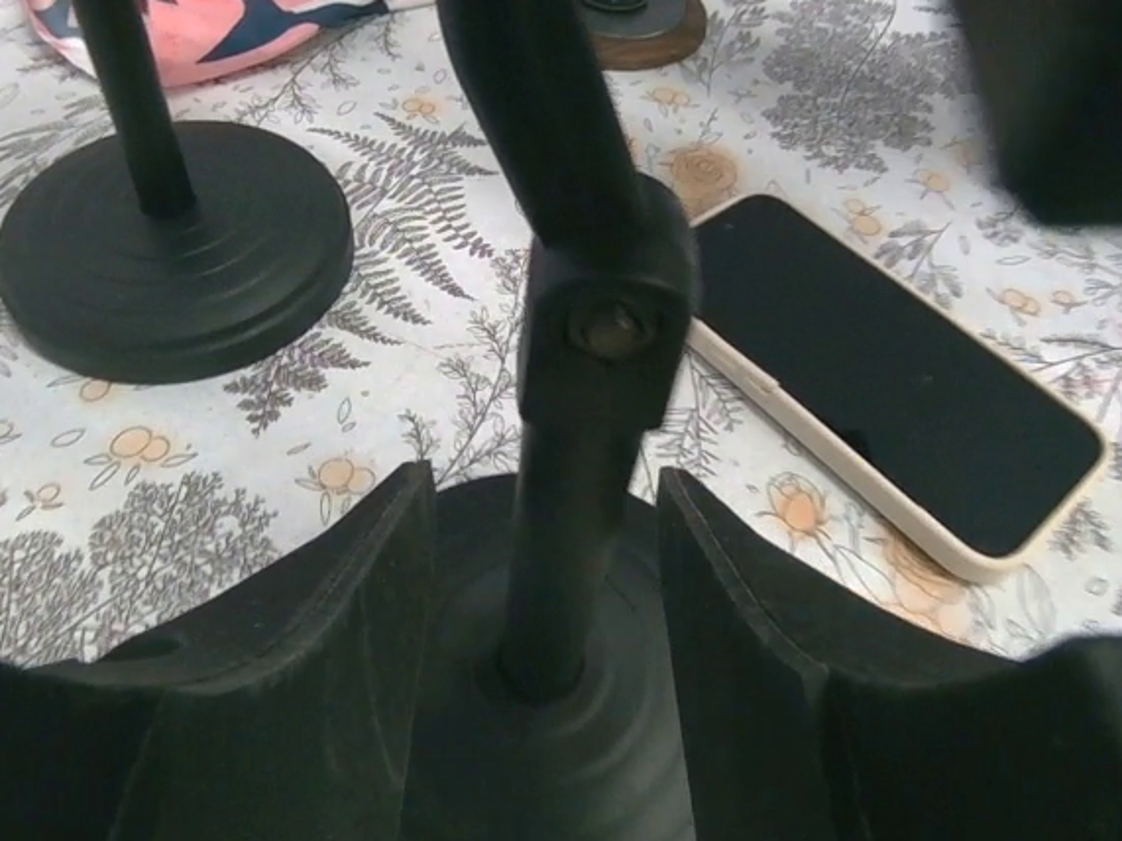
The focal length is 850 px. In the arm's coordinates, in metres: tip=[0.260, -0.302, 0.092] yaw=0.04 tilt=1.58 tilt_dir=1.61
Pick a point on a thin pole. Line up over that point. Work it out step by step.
Thin pole: pixel (138, 75)
Where the gripper would land: (523, 667)
Error right in the picture ≈ -0.114 m
Error up in the picture ≈ 0.132 m
Picture right, in the arm's axes = (cos(yaw), sin(yaw)) = (cos(0.04), sin(0.04)) = (0.999, 0.040)
Picture up, in the arm's axes = (-sin(yaw), cos(yaw)) = (-0.040, 0.999)
Move = error right · picture right + error up · picture up = -0.114 · (0.999, 0.040) + 0.132 · (-0.040, 0.999) = (-0.119, 0.127) m
Goal = tip + move = (0.260, -0.302) + (-0.119, 0.127) = (0.141, -0.175) m
Length of the move = √((-0.119)² + 0.127²) = 0.174 m
Lined up already (within 0.02 m)? 0.174 ≥ 0.02, so no
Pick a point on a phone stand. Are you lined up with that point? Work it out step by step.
Phone stand: pixel (173, 236)
Where the gripper would land: (523, 667)
Error right in the picture ≈ -0.115 m
Error up in the picture ≈ 0.125 m
Picture right, in the arm's axes = (cos(yaw), sin(yaw)) = (cos(0.04), sin(0.04)) = (0.999, 0.040)
Picture up, in the arm's axes = (-sin(yaw), cos(yaw)) = (-0.040, 0.999)
Move = error right · picture right + error up · picture up = -0.115 · (0.999, 0.040) + 0.125 · (-0.040, 0.999) = (-0.120, 0.120) m
Goal = tip + move = (0.260, -0.302) + (-0.120, 0.120) = (0.140, -0.182) m
Length of the move = √((-0.120)² + 0.120²) = 0.170 m
Lined up (within 0.02 m)? 0.170 ≥ 0.02, so no
